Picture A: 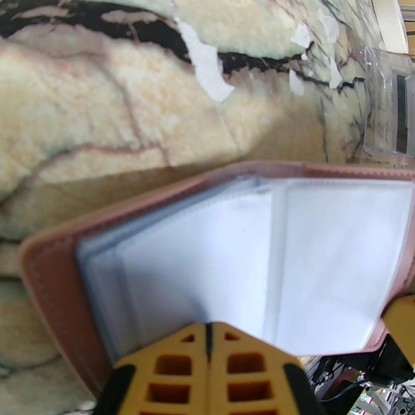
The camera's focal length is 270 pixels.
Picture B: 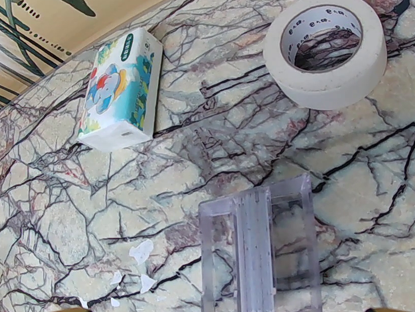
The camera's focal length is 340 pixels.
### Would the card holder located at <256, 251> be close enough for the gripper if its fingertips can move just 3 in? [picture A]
Yes.

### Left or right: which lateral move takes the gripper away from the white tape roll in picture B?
left

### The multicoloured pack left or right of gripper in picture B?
left

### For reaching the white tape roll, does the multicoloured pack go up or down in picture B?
up

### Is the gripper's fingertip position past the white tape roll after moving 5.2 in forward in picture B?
No.

